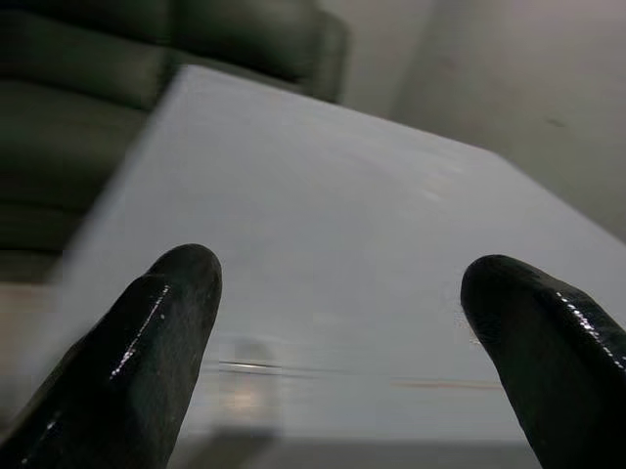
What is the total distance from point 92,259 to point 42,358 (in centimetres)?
6.9

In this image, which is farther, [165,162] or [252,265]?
[165,162]

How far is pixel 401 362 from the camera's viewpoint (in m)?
0.225

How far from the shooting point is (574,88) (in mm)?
978

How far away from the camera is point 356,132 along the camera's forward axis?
0.699m

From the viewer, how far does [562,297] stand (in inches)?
2.86

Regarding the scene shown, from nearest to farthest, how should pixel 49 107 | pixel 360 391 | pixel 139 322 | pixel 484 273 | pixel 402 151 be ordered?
pixel 139 322 → pixel 484 273 → pixel 360 391 → pixel 402 151 → pixel 49 107

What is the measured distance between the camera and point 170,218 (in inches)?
10.78

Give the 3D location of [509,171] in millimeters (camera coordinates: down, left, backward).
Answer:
(-128, -399, -815)

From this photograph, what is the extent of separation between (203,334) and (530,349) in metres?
0.068

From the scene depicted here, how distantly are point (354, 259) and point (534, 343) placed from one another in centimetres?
23.3

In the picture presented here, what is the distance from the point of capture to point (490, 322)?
0.090 meters

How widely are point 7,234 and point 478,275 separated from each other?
1176mm

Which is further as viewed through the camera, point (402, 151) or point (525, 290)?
point (402, 151)

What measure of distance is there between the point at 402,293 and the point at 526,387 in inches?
8.35

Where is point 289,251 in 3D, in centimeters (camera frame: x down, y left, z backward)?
(1.3, 2.0, -28.6)

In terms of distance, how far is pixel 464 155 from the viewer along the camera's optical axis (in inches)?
31.56

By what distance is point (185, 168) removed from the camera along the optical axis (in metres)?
0.348

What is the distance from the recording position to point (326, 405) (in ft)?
0.609

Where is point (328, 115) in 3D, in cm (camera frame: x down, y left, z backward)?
(-21.9, -2.2, -73.6)

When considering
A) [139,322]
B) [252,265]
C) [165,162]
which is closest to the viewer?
[139,322]

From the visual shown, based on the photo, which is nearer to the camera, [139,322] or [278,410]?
[139,322]

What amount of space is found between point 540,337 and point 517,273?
0.64 inches
